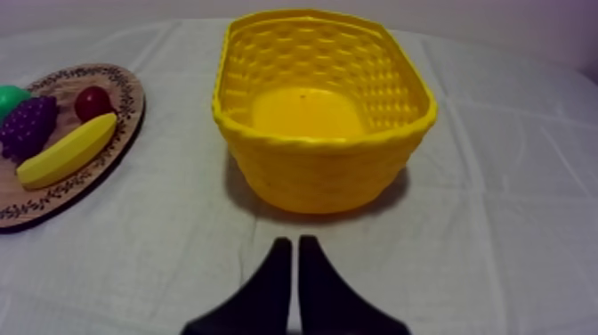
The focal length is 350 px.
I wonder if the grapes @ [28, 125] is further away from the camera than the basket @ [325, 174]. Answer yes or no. Yes
